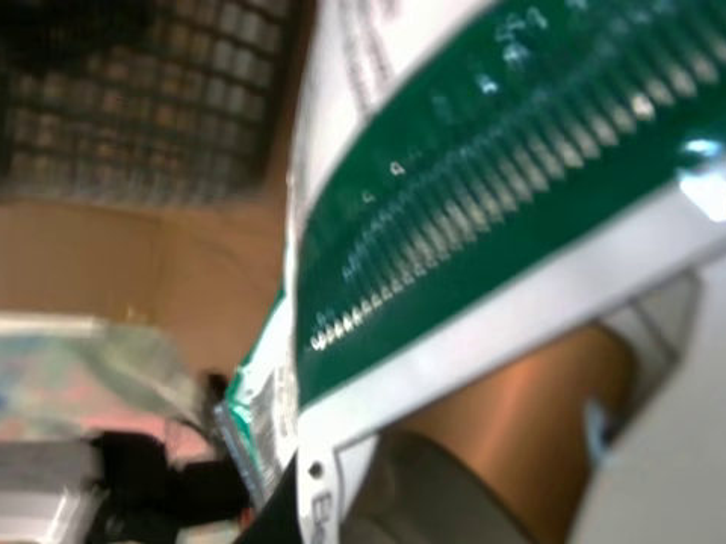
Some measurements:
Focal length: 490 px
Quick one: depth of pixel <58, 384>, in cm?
91.8 centimeters.
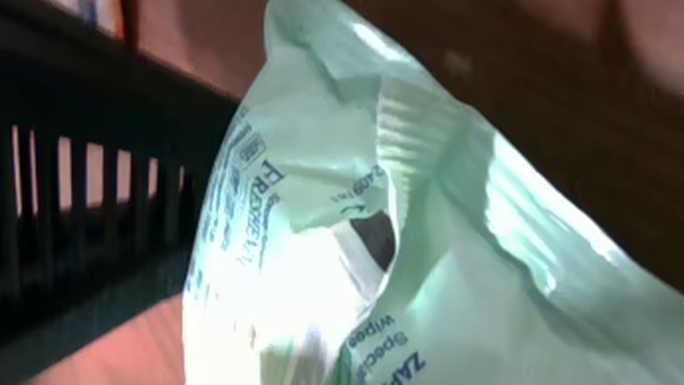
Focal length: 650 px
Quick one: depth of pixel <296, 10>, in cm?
10.1 centimeters.
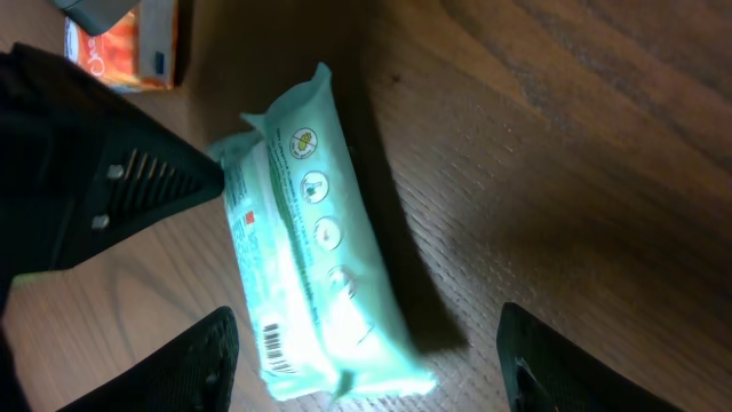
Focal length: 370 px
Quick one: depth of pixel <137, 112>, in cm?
14.5 centimeters.
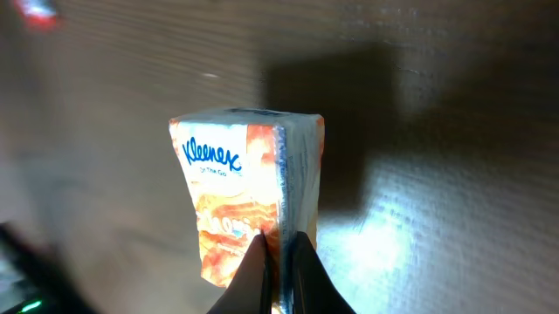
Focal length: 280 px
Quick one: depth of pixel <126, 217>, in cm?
23.0 centimeters.
